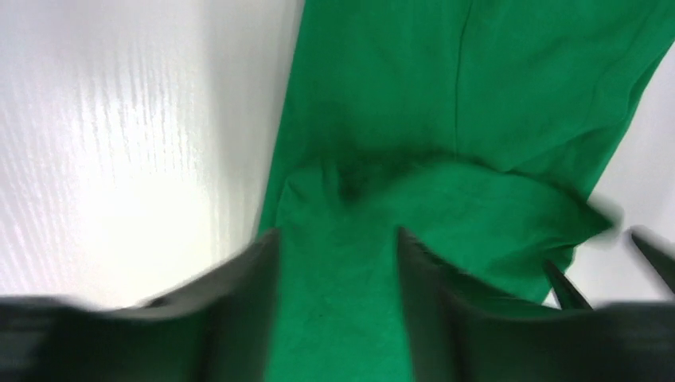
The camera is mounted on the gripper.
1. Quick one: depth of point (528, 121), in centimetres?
Roughly 20.3 centimetres
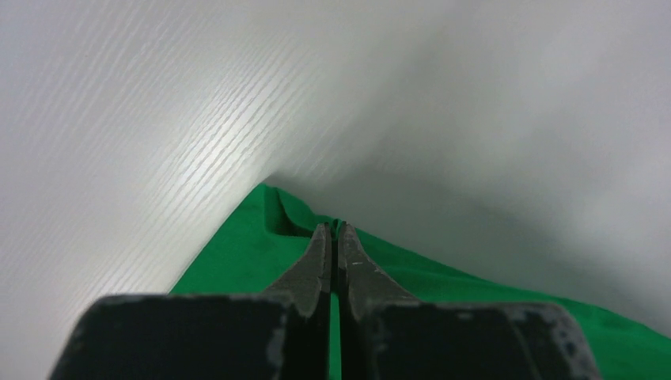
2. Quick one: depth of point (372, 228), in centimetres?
Roughly 23.3 centimetres
